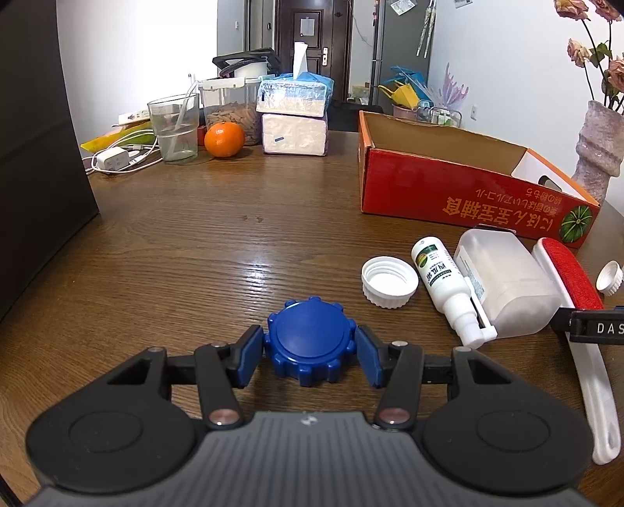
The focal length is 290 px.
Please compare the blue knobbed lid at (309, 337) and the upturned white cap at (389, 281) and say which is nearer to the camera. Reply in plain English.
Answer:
Looks like the blue knobbed lid.
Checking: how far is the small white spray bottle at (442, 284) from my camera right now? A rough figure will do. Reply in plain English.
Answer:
Close to 18 centimetres.
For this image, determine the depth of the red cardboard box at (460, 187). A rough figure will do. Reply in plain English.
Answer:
It's about 26 centimetres away.
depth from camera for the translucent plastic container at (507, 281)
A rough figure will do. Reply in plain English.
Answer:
It's about 16 centimetres away.
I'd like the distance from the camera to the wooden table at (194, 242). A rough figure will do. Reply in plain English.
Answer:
25 centimetres or so.
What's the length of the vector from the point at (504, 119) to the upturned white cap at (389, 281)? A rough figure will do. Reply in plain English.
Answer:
159 centimetres or so.
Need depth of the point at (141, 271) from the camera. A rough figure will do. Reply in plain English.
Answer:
Close to 22 centimetres.
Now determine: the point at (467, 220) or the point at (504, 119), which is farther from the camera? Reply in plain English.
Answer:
The more distant is the point at (504, 119).
